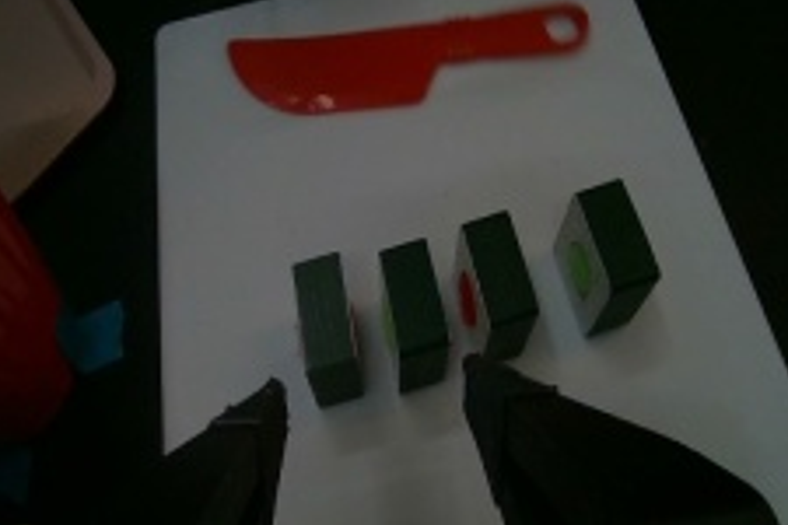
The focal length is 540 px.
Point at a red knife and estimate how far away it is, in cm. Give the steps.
Pixel: (390, 64)
Edge pixels: (243, 81), (584, 41)
Size in pixels = √((584 - 243)² + (81 - 41)²) = 343 px
Actual size ≈ 16.6 cm
Depth = focal length × actual size / size in pixels = 540 × 16.6 / 343 = 26.1 cm
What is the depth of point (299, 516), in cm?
20.3
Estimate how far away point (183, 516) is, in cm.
8.2
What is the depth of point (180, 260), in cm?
24.1
